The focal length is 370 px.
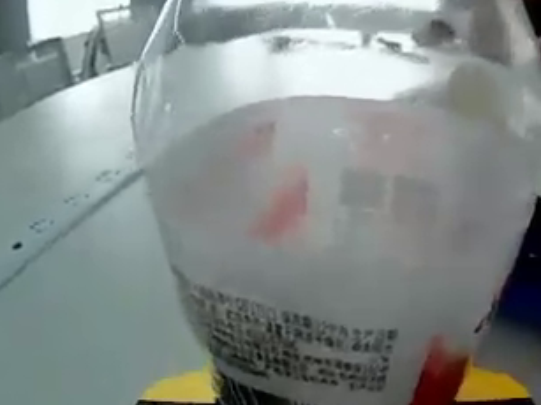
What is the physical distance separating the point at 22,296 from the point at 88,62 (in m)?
2.311

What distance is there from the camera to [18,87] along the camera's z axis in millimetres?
1469

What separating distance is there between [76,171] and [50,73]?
1.686m

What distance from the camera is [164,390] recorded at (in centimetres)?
9.4

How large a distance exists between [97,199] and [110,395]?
7.39 inches

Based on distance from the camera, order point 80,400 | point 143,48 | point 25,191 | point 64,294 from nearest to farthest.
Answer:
1. point 80,400
2. point 64,294
3. point 25,191
4. point 143,48

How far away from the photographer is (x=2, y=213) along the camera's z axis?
0.926 feet

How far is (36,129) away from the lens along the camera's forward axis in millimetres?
520

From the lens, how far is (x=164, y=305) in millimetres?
182

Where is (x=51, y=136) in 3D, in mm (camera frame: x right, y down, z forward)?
(-318, -95, 468)

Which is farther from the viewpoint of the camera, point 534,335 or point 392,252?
point 534,335

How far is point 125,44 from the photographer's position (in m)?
1.810

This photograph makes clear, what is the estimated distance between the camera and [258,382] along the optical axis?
2.42 inches

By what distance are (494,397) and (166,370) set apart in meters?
0.128

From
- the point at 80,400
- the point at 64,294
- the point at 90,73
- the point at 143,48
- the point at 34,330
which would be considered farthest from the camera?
the point at 90,73

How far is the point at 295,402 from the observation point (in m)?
0.060

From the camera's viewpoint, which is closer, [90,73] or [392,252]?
[392,252]

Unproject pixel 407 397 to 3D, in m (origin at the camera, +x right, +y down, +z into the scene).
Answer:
(0.024, 0.035, 0.057)

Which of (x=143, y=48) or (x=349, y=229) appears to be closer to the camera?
(x=349, y=229)

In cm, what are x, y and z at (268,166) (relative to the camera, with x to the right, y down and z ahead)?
(0.0, -0.5, 5.0)

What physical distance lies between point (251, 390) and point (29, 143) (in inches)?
21.37

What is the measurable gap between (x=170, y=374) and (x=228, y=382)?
94 mm

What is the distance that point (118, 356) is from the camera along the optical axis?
15.4 centimetres
